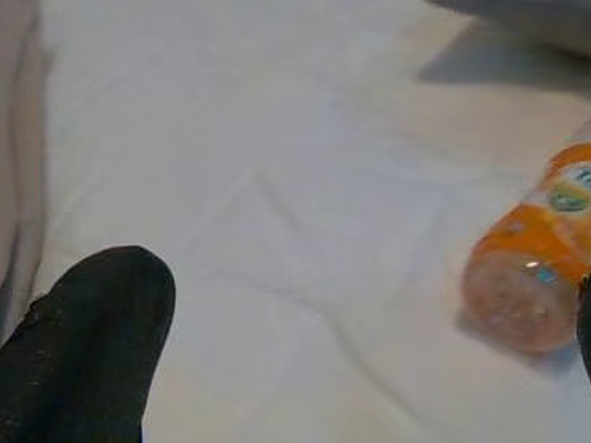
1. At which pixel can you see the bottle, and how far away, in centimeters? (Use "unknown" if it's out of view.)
column 564, row 239, 26.0 cm
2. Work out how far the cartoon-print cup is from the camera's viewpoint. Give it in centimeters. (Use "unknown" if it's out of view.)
unknown
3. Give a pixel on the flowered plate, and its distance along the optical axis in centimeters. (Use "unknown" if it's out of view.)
unknown
